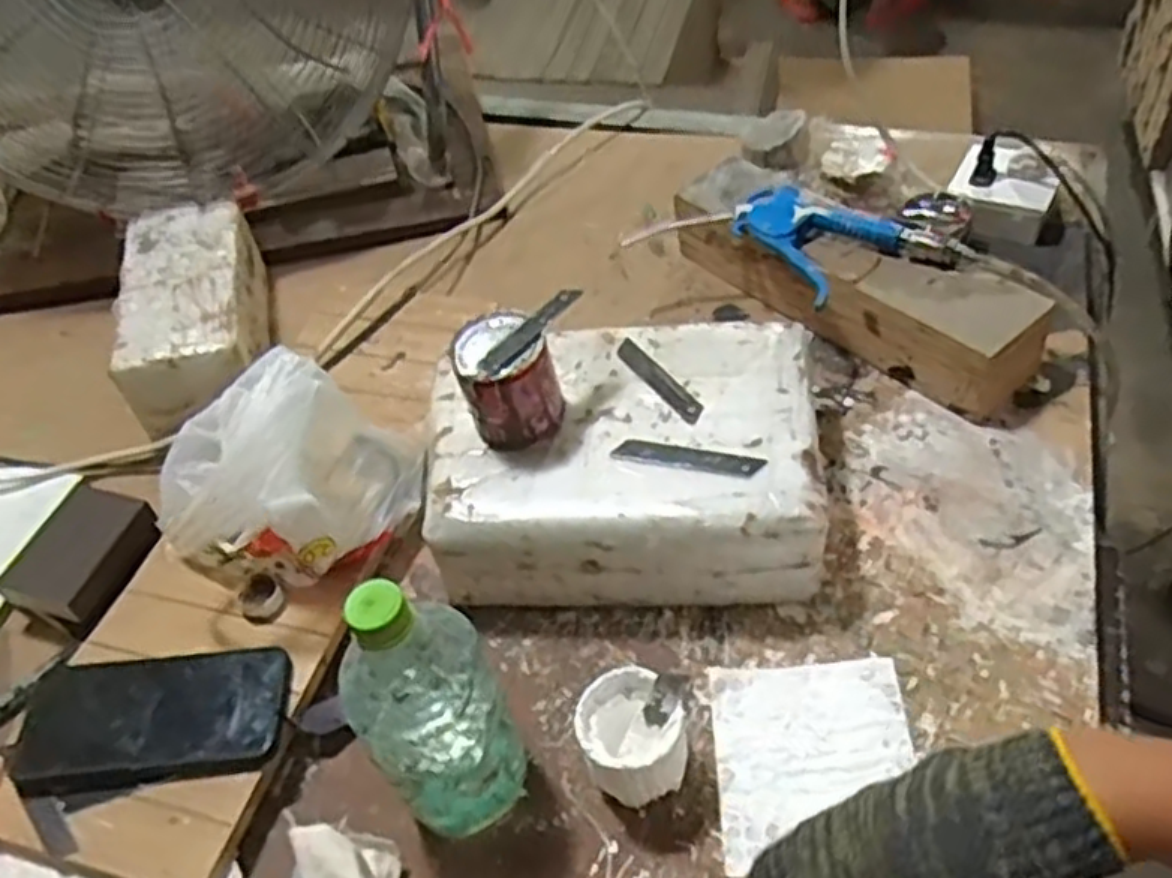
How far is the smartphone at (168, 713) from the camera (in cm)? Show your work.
Opposite edges: (19, 735), (288, 710)
Physical span parallel to the image plane ≈ 17.8 cm
Span in pixels = √((288 − 19)² + (735 − 710)²) = 270 px
Focal length ≈ 950 px
Depth = focal length × physical span / span in pixels = 950 × 17.8 / 270 = 62.6 cm
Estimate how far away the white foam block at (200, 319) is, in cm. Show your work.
Opposite edges: (173, 208), (171, 433)
Physical span parallel to the image plane ≈ 20.5 cm
Span in pixels = √((173 − 171)² + (433 − 208)²) = 225 px
Depth = focal length × physical span / span in pixels = 950 × 20.5 / 225 = 86.6 cm
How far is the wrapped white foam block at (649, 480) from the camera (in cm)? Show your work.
Opposite edges: (429, 463), (823, 465)
Physical span parallel to the image plane ≈ 28.9 cm
Span in pixels = √((823 − 429)² + (465 − 463)²) = 394 px
Depth = focal length × physical span / span in pixels = 950 × 28.9 / 394 = 69.7 cm
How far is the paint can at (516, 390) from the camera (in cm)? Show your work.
Opposite edges: (482, 315), (535, 443)
Physical span parallel to the image plane ≈ 9.5 cm
Span in pixels = √((535 − 482)² + (443 − 315)²) = 139 px
Depth = focal length × physical span / span in pixels = 950 × 9.5 / 139 = 64.9 cm
